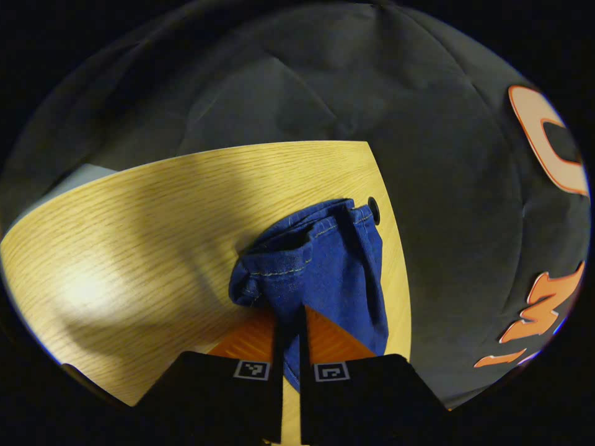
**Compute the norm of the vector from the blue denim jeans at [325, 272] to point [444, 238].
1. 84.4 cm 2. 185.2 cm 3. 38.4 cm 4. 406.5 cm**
3. 38.4 cm

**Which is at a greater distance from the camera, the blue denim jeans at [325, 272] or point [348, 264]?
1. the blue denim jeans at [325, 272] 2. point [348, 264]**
2. point [348, 264]

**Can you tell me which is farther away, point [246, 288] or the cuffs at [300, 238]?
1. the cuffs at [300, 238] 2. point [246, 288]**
1. the cuffs at [300, 238]

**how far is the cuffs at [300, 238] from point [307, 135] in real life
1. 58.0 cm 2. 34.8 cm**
2. 34.8 cm

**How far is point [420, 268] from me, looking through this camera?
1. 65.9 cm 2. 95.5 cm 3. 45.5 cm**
3. 45.5 cm

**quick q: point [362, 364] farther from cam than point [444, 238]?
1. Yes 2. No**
2. No

